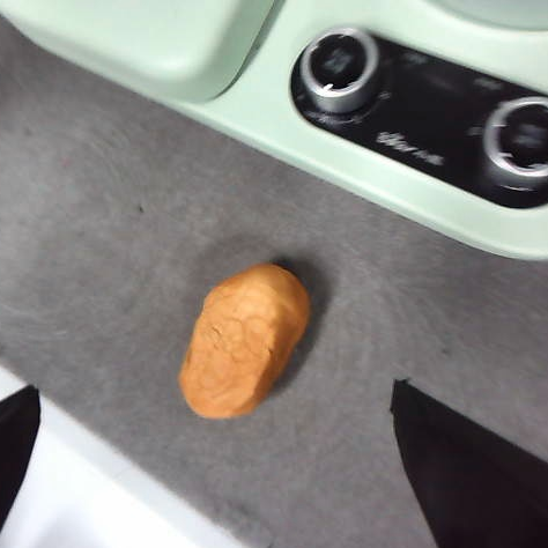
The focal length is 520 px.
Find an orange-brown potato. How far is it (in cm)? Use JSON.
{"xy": [246, 339], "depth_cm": 26.6}
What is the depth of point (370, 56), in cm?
22.9
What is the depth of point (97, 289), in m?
0.347
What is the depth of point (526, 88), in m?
0.224
